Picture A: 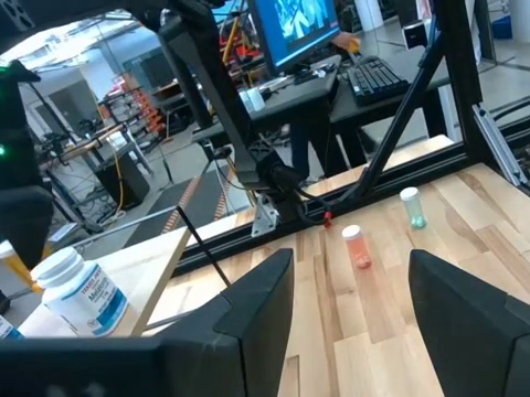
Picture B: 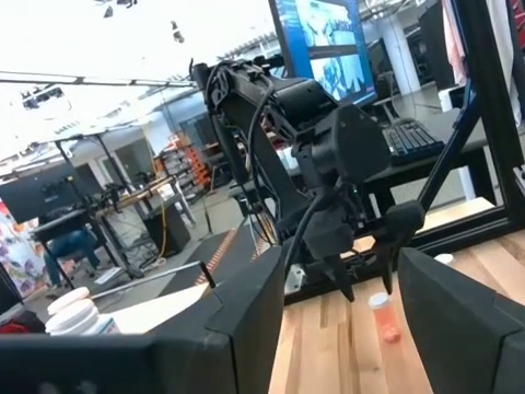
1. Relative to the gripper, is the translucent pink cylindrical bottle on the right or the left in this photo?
right
